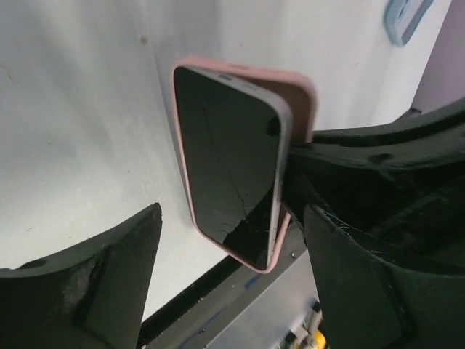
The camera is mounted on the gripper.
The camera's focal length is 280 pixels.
> If the gripper moves 0.56 inches in the direction it points, is it still short of the phone seen at x=229, y=160, or not?
[A] Yes
[B] No
A
